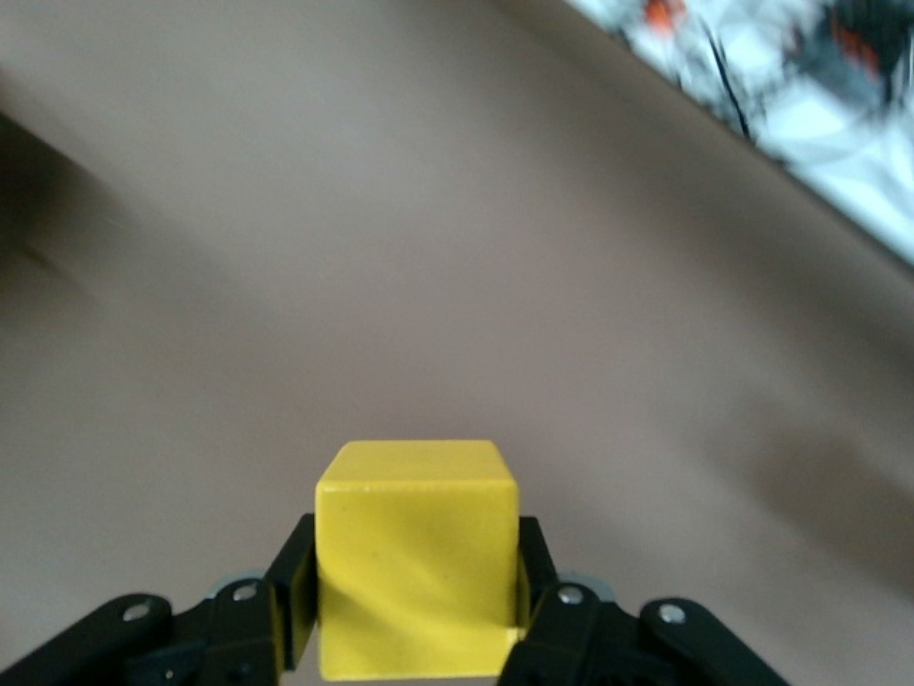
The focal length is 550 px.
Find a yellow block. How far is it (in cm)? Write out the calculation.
Position in the image: (417, 515)
Edge pixels: (319, 561), (516, 558)
Span in pixels = √((516 - 319)² + (561 - 558)²) = 197 px
Physical span ≈ 4.9 cm
Depth = focal length × physical span / span in pixels = 550 × 4.9 / 197 = 13.7 cm
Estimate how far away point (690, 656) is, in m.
0.095
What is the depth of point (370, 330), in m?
0.529
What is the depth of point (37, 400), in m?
0.531
